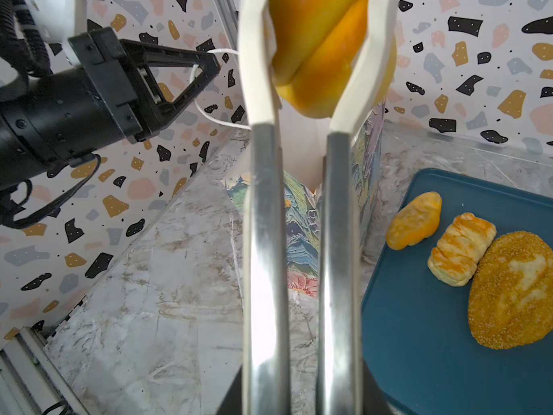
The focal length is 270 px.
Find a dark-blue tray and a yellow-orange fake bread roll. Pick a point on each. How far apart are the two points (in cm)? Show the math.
Dark-blue tray: pixel (482, 395), depth: about 33.4 cm
Yellow-orange fake bread roll: pixel (517, 305), depth: about 33.4 cm
Offset across the image: about 11.2 cm
Depth offset = 33.4 - 33.4 = 0.0 cm
Distance = sqrt(offset across the image^2 + depth offset^2) = sqrt(11.2^2 + 0.0^2) = 11.2 cm
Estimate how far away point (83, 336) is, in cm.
48.3
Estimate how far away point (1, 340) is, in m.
0.492
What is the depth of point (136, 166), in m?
0.613
